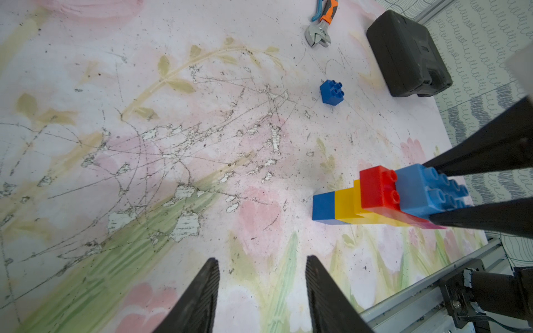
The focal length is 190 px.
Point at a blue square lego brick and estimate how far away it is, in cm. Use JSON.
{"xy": [430, 193], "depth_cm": 13.4}
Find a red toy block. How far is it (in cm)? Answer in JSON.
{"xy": [380, 197], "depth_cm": 14.3}
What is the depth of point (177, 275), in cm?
16.3
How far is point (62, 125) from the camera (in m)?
0.154
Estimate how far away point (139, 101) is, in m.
0.187
